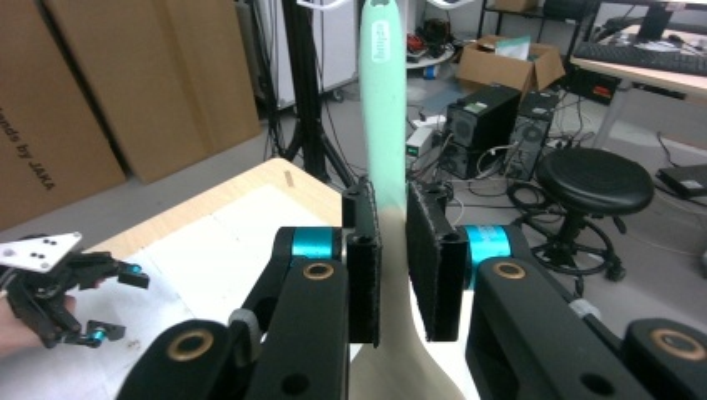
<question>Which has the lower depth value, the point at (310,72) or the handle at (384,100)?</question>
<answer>The handle at (384,100)</answer>
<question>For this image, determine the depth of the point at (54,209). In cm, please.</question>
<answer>~175.9 cm</answer>
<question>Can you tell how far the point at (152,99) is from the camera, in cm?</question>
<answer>~177.8 cm</answer>
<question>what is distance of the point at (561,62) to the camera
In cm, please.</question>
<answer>~251.2 cm</answer>
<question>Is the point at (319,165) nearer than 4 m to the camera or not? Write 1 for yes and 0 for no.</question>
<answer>1</answer>
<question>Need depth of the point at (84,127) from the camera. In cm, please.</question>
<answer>~170.4 cm</answer>
